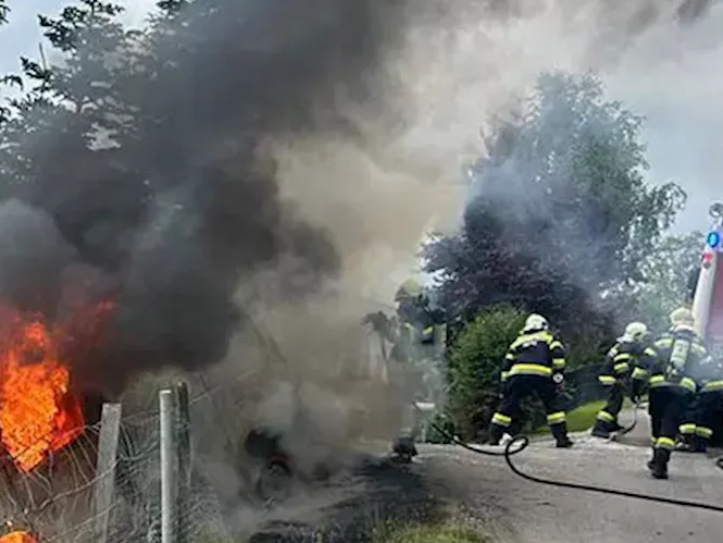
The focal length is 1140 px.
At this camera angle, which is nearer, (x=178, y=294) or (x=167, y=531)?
(x=167, y=531)

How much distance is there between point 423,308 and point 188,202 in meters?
3.19

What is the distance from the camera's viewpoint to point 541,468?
11.7 metres

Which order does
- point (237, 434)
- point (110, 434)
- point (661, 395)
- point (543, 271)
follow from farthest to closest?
1. point (543, 271)
2. point (661, 395)
3. point (237, 434)
4. point (110, 434)

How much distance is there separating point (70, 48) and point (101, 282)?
1031cm

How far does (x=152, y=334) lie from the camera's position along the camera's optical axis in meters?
10.7

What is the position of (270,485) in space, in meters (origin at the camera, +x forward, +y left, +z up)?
(10.21, 0.82, -1.93)

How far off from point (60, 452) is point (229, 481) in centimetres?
144

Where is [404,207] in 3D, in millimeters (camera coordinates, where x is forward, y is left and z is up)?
(13647, -515, 766)

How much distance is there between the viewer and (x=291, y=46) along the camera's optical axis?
11.8 m

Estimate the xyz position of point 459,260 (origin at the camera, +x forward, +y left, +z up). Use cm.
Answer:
(2488, -212, 24)

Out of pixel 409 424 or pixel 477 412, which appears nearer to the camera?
pixel 409 424

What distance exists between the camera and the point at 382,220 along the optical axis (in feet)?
44.3

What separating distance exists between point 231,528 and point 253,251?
161 inches

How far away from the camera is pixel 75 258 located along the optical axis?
10.8 meters

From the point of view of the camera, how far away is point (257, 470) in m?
10.2

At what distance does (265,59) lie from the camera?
38.8ft

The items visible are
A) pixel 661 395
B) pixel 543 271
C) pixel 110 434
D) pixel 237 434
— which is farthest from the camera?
pixel 543 271

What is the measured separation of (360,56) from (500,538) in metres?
5.66

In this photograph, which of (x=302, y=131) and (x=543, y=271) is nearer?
(x=302, y=131)

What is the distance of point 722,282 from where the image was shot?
44.6 ft

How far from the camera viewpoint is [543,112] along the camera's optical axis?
2690cm

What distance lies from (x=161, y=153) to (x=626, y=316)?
1746 cm
